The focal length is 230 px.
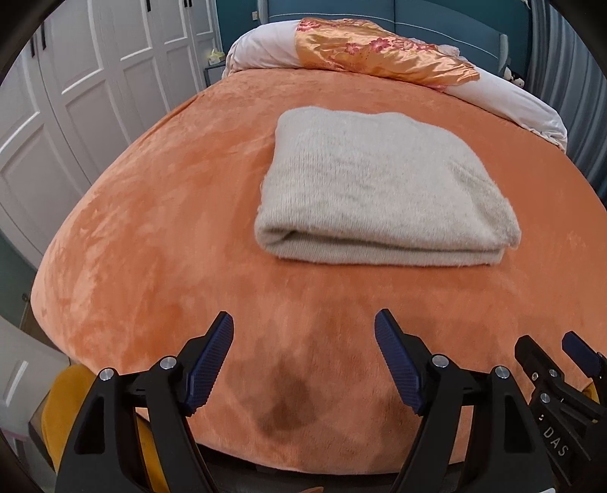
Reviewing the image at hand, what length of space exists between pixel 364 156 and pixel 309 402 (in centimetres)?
19.2

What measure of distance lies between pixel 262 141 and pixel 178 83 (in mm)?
1479

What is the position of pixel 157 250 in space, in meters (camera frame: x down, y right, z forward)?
(-0.005, -0.154, 0.211)

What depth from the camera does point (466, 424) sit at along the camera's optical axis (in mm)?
112

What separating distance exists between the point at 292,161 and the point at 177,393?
16.5 centimetres

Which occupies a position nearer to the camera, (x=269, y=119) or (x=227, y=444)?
(x=227, y=444)

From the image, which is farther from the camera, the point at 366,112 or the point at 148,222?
the point at 366,112

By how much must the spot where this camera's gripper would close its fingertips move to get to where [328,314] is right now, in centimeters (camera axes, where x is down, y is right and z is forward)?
(1.0, 1.8, 4.2)

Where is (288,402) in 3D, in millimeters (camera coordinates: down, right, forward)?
(99, -11, 136)

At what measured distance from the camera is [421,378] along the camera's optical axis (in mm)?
66

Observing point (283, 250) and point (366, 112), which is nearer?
point (283, 250)

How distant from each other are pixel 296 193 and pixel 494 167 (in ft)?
1.35

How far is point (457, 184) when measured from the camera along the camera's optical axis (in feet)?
0.65

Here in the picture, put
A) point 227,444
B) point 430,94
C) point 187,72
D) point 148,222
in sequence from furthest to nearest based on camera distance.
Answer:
1. point 187,72
2. point 430,94
3. point 148,222
4. point 227,444

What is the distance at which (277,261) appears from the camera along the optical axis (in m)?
0.20

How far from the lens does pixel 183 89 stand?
3.864 feet

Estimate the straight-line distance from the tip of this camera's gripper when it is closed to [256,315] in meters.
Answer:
0.06

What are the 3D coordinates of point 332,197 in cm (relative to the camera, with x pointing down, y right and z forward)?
(-4.1, 2.0, 16.3)

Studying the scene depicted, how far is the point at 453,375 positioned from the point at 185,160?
1.314 feet

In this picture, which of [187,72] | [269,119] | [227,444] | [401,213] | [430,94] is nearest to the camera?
[227,444]

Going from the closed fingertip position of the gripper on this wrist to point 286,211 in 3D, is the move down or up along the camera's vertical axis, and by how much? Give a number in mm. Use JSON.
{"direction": "up", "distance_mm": 64}

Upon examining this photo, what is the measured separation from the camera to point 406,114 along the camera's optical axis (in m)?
0.43

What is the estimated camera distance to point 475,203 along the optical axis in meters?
0.18

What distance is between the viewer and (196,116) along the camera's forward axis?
441 mm

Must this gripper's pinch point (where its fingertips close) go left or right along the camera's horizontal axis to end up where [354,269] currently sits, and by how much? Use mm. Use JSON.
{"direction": "right", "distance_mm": 42}

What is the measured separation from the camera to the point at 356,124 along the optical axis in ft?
0.73

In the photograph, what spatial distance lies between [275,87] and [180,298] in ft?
2.16
